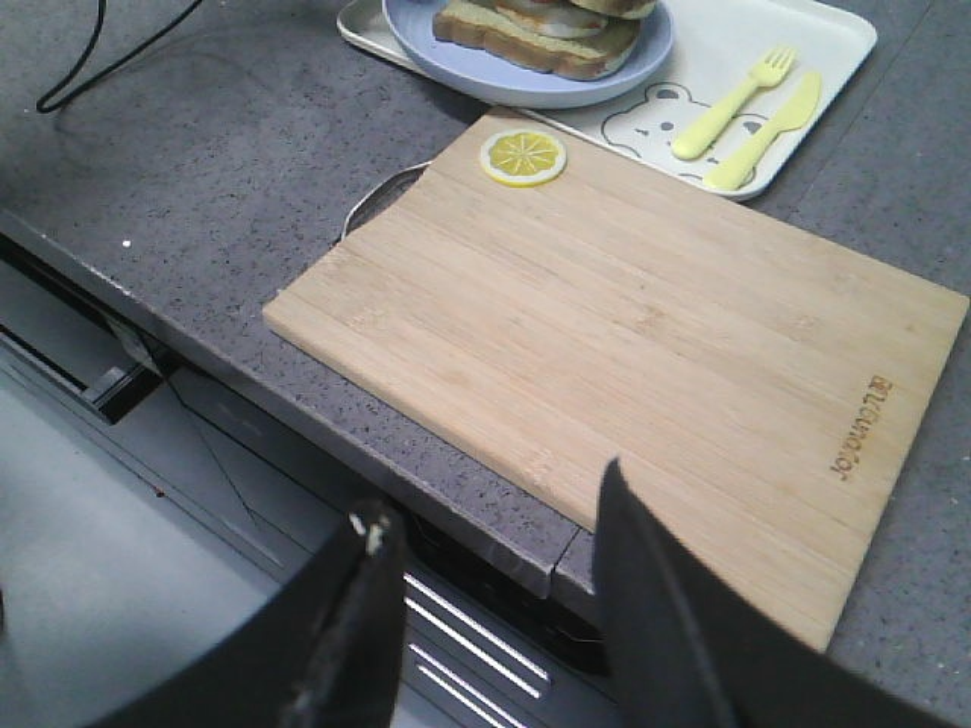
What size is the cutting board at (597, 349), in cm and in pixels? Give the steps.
Real size ≈ 32.6 cm
Endpoints: (342, 242), (897, 475)
Size in the image = √((897 − 342)² + (475 − 242)²) = 602 px
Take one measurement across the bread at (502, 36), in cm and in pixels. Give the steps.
Real size ≈ 15.1 cm
Endpoints: (433, 27), (629, 53)
Size in the image = √((629 − 433)² + (53 − 27)²) = 198 px
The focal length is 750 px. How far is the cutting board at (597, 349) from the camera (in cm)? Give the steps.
Depth = focal length × real size / size in the image = 750 × 32.6 / 602 = 40.6 cm
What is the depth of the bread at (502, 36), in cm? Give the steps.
Depth = focal length × real size / size in the image = 750 × 15.1 / 198 = 57.2 cm
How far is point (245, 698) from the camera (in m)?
0.068
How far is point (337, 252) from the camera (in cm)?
45.5
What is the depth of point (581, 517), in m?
0.356
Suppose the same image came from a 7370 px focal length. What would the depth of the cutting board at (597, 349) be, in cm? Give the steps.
Depth = focal length × real size / size in the image = 7370 × 32.6 / 602 = 399.1 cm
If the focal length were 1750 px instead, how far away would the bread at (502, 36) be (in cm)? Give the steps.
Depth = focal length × real size / size in the image = 1750 × 15.1 / 198 = 133.5 cm
